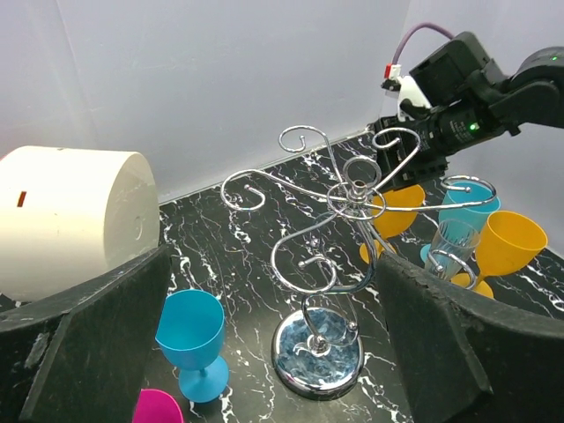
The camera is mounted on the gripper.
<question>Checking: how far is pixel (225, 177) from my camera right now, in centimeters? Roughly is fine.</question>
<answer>85 centimeters.</answer>
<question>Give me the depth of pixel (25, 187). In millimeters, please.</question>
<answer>439 millimeters.</answer>
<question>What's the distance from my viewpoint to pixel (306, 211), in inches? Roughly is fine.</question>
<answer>31 inches.</answer>
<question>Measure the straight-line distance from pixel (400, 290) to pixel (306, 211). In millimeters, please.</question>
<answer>661 millimeters.</answer>
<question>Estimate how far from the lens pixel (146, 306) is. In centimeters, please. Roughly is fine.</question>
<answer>12 centimeters.</answer>
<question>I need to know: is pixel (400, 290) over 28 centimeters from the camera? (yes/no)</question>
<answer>No.</answer>
